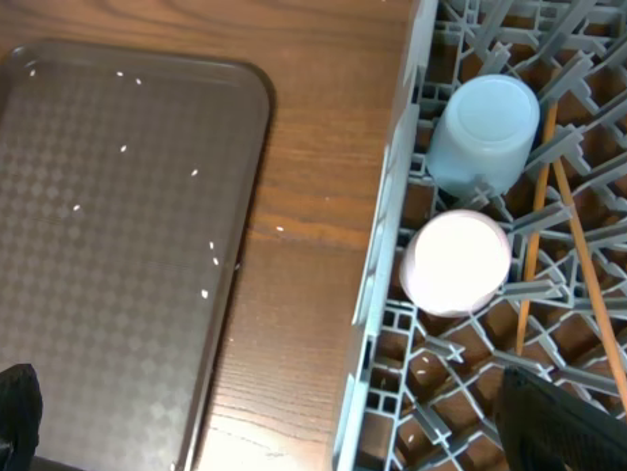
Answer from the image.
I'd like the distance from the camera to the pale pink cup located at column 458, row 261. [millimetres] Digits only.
274

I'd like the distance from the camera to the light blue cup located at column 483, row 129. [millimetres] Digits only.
282

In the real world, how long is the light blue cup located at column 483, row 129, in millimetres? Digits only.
93

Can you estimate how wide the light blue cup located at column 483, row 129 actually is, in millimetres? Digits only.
61

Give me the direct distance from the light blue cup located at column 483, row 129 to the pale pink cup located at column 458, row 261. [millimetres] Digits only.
87

